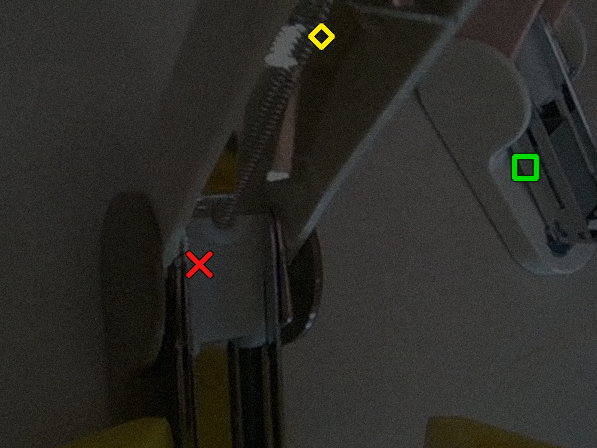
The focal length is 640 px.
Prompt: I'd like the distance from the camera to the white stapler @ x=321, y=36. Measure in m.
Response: about 0.068 meters

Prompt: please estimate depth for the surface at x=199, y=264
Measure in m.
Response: about 0.093 meters

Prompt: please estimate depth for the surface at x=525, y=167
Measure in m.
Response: about 0.141 meters

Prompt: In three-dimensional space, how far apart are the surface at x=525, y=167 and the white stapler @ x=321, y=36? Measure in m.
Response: about 0.088 meters

